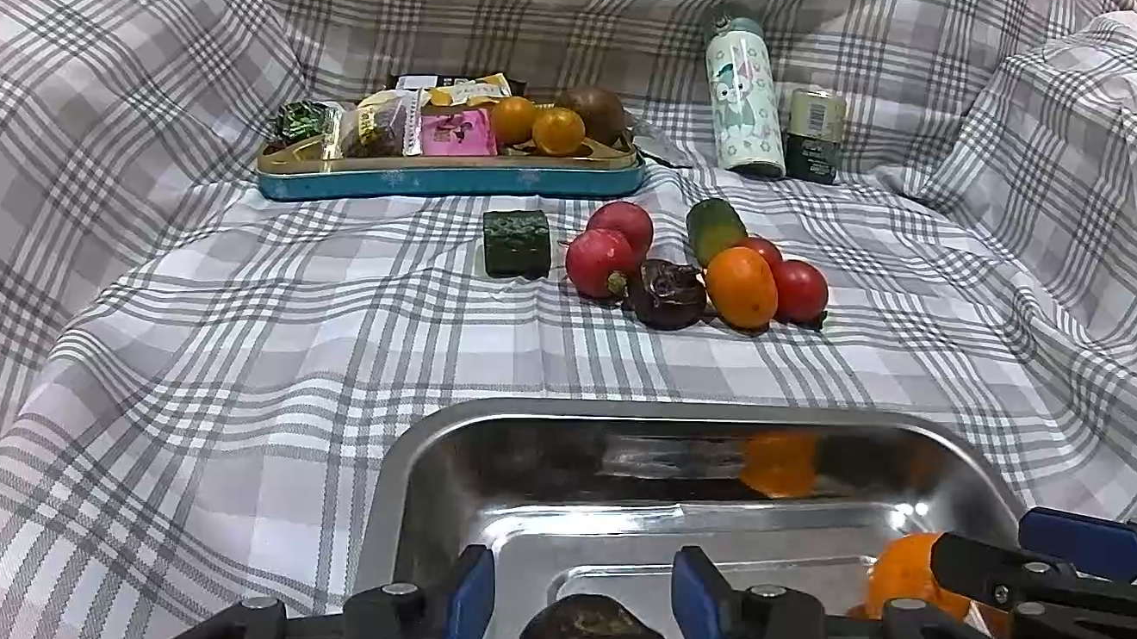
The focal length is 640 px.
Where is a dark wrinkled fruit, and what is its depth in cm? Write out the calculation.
Position in the image: (668, 294)
Edge pixels: (629, 286), (707, 306)
Size in pixels = √((707 - 629)² + (306 - 286)²) = 81 px
True size ≈ 4.2 cm
Depth = focal length × true size / size in pixels = 640 × 4.2 / 81 = 33.2 cm
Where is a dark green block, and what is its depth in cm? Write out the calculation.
Position in the image: (518, 242)
Edge pixels: (483, 246), (550, 243)
Size in pixels = √((550 - 483)² + (246 - 243)²) = 67 px
True size ≈ 3.7 cm
Depth = focal length × true size / size in pixels = 640 × 3.7 / 67 = 35.3 cm
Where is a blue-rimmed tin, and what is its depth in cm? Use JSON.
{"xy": [451, 177], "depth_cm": 43.9}
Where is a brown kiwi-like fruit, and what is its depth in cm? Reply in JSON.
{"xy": [593, 113], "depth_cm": 47.9}
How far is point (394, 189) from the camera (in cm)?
43.7
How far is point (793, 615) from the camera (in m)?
0.094
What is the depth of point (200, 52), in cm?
40.4
